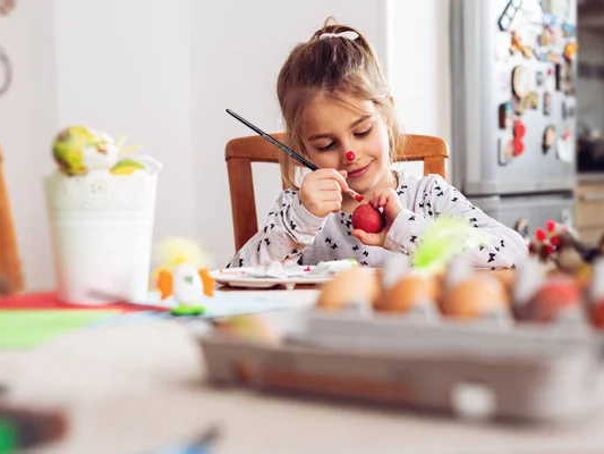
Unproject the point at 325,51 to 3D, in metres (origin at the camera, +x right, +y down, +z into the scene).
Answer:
(0.05, -0.37, 1.69)

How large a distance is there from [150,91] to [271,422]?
115 inches

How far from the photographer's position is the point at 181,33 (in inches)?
124

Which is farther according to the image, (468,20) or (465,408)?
(468,20)

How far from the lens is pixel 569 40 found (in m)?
3.08

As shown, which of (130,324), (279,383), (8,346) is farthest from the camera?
(130,324)

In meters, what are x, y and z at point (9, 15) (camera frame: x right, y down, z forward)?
(-1.19, -0.86, 3.28)

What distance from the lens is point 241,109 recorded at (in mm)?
2934

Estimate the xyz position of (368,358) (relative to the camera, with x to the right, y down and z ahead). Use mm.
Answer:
(34, 66, 402)

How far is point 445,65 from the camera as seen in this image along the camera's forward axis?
9.04 feet

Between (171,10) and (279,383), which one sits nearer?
(279,383)

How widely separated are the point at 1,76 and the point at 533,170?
2154mm

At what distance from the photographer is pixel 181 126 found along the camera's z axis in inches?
124

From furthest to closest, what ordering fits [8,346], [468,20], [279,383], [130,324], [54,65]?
[54,65]
[468,20]
[130,324]
[8,346]
[279,383]

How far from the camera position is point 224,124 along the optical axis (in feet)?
9.90

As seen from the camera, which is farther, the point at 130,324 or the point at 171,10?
the point at 171,10

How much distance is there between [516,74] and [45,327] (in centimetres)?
243

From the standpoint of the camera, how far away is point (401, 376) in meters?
0.40

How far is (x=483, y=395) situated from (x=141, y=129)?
2.90 meters

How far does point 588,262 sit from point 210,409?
1.14 ft

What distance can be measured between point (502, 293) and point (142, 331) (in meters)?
0.31

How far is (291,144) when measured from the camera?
5.61 feet

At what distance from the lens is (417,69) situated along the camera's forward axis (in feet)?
8.71
